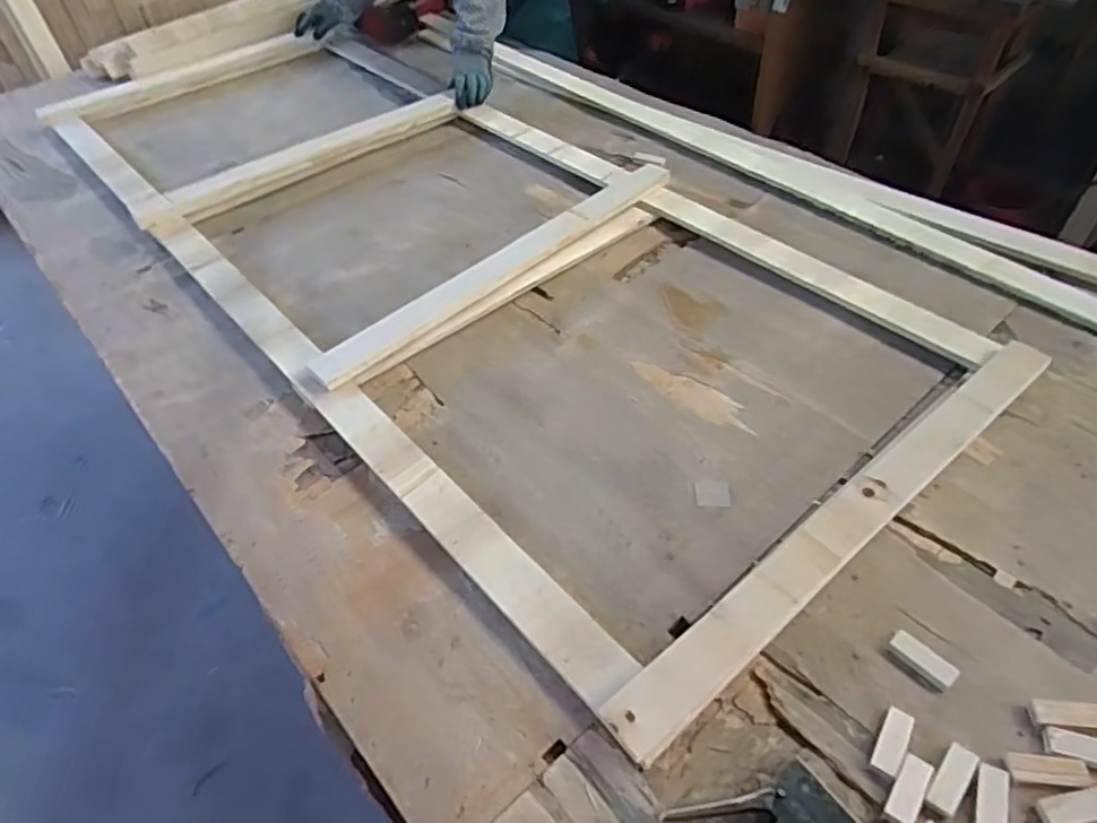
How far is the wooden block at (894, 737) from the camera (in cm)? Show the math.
Edges: (904, 711), (880, 773)
True size ≈ 6.2 cm
Size in pixels = √((904 − 880)² + (773 − 711)²) = 66 px
Focal length ≈ 690 px
Depth = focal length × true size / size in pixels = 690 × 6.2 / 66 = 64.8 cm
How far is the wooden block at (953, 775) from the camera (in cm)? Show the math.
Edges: (968, 749), (936, 811)
True size ≈ 6.3 cm
Size in pixels = √((968 − 936)² + (811 − 749)²) = 70 px
Depth = focal length × true size / size in pixels = 690 × 6.3 / 70 = 62.1 cm
